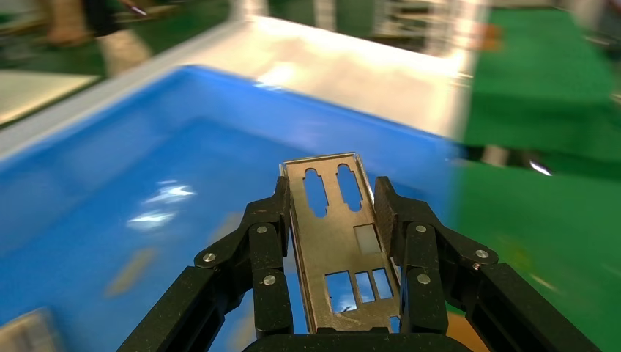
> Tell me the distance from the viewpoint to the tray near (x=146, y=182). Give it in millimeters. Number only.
349
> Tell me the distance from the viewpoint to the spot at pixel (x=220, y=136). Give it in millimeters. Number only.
410
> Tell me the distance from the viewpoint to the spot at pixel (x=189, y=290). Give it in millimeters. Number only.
93
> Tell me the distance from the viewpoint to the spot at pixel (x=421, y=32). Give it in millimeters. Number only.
2131
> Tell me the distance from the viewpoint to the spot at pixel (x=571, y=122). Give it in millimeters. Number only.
1133
